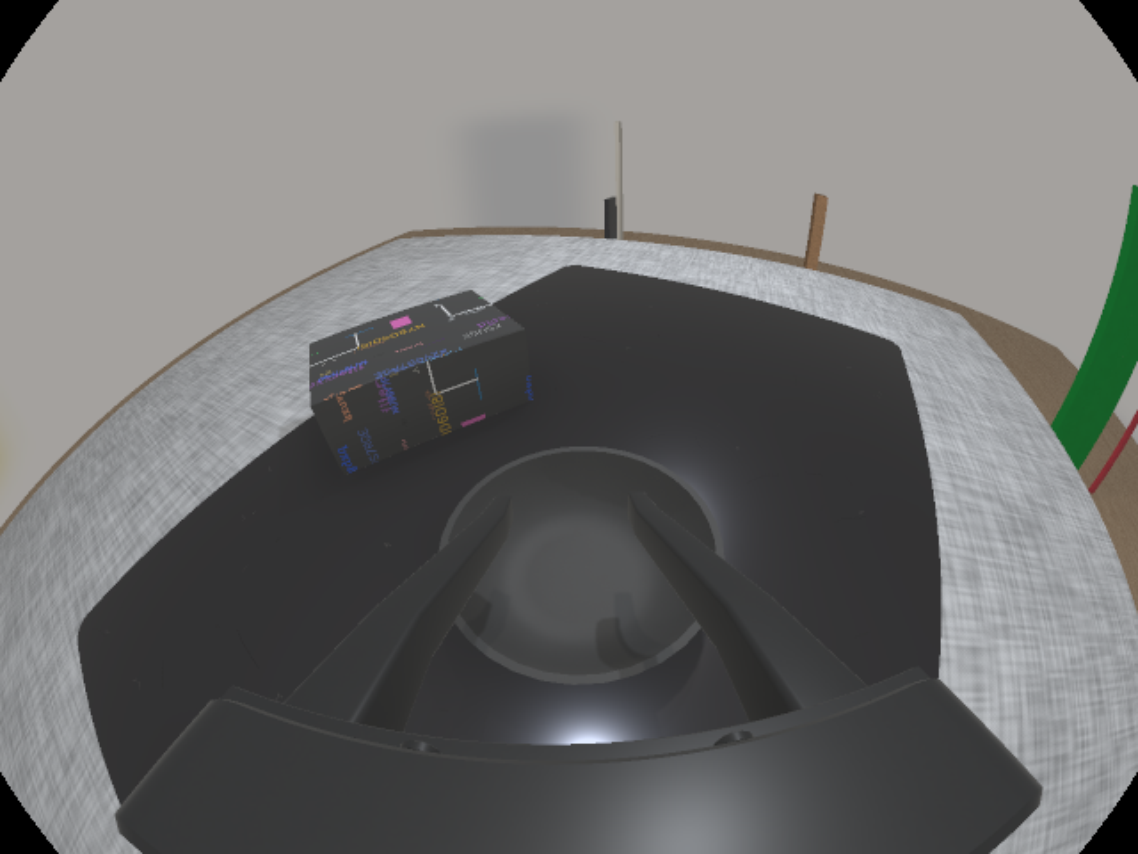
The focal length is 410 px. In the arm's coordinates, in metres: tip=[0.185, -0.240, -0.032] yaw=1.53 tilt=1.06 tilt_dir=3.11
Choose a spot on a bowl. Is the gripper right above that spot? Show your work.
Bowl: at (578, 566)
Where the gripper would land if it went straight down: (573, 562)
Error right in the picture ≈ 0.002 m
Error up in the picture ≈ -0.002 m
Picture right, in the arm's axes = (cos(yaw), sin(yaw)) = (cos(1.53), sin(1.53)) = (0.041, 0.999)
Picture up, in the arm's axes = (-sin(yaw), cos(yaw)) = (-0.999, 0.041)
Move = error right · picture right + error up · picture up = 0.002 · (0.041, 0.999) + (-0.002) · (-0.999, 0.041) = (0.002, 0.002) m
New position = tip + move = (0.185, -0.240) + (0.002, 0.002) = (0.187, -0.238) m
Distance to move = √(0.002² + 0.002²) = 0.003 m
Lined up (within 0.02 m)? 0.003 < 0.02, so yes
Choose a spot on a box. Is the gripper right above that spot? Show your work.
Box: at (416, 376)
Where the gripper would land if it went straight down: (573, 562)
Error right in the picture ≈ -0.080 m
Error up in the picture ≈ 0.089 m
Picture right, in the arm's axes = (cos(yaw), sin(yaw)) = (cos(1.53), sin(1.53)) = (0.041, 0.999)
Picture up, in the arm's axes = (-sin(yaw), cos(yaw)) = (-0.999, 0.041)
Move = error right · picture right + error up · picture up = -0.080 · (0.041, 0.999) + 0.089 · (-0.999, 0.041) = (-0.092, -0.076) m
New position = tip + move = (0.185, -0.240) + (-0.092, -0.076) = (0.093, -0.316) m
Distance to move = √((-0.092)² + (-0.076)²) = 0.119 m
Lined up (within 0.02 m)? 0.119 ≥ 0.02, so no
